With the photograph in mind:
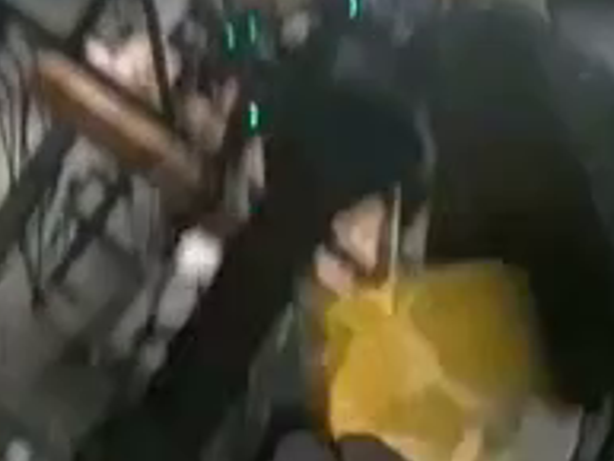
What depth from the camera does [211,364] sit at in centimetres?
55.4

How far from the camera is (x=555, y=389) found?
0.652 feet

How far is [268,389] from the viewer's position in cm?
55.8

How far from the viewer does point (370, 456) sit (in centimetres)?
10.1

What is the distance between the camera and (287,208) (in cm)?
53.8

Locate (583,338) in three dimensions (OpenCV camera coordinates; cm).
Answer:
(5.1, 2.1, 19.7)

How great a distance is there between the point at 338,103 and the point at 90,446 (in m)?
0.231

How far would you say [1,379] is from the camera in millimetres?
2128

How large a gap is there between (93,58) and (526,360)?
193.1cm

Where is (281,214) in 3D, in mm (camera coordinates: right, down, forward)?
(-14, -7, 539)

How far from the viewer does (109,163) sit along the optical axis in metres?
1.884

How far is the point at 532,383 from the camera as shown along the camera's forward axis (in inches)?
7.80

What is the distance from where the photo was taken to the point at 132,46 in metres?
2.049

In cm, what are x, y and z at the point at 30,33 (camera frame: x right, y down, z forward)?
(-53.0, -37.4, 196.8)
